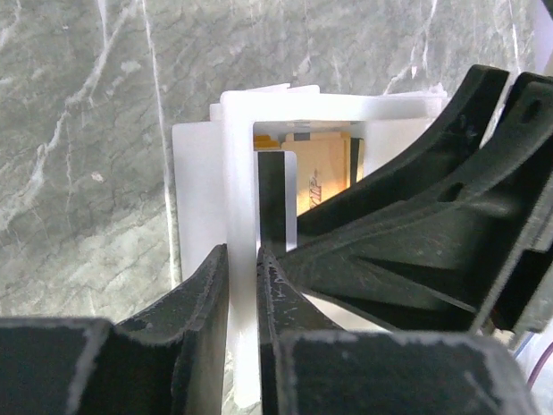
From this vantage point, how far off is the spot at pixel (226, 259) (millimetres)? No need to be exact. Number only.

129

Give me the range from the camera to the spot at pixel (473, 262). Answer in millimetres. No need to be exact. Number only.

144

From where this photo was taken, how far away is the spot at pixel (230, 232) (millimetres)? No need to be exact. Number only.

135

